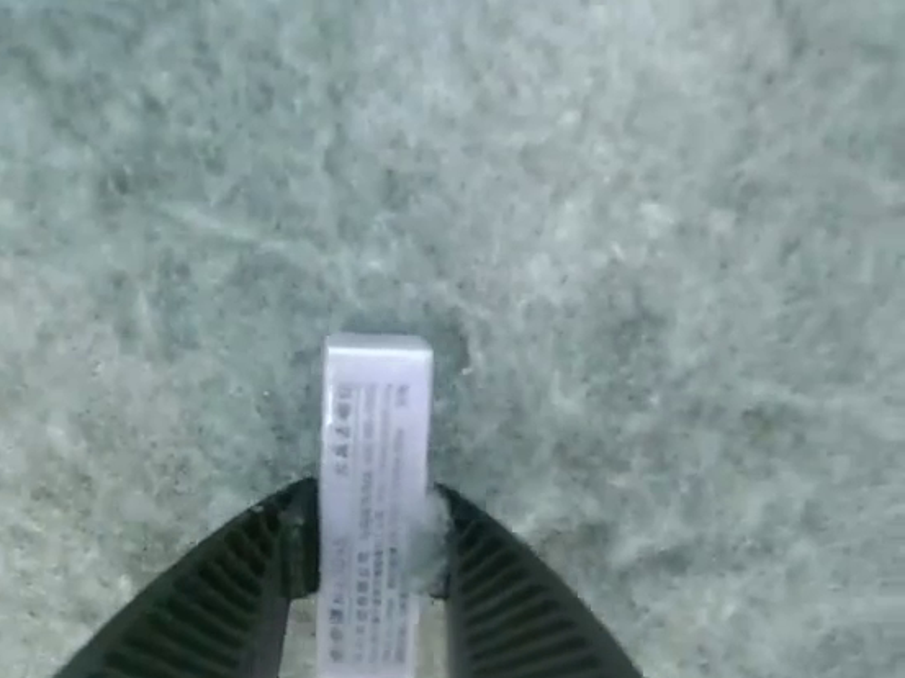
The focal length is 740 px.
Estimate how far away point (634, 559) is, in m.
0.130
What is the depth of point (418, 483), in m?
0.112
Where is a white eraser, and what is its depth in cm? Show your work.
Pixel: (378, 388)
Edge pixels: (319, 527), (417, 530)
Size in pixels = sqrt((417 - 319)^2 + (530 - 527)^2) = 98 px
True size ≈ 1.5 cm
Depth = focal length * true size / size in pixels = 740 * 1.5 / 98 = 11.3 cm
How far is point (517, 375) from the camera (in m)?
0.120
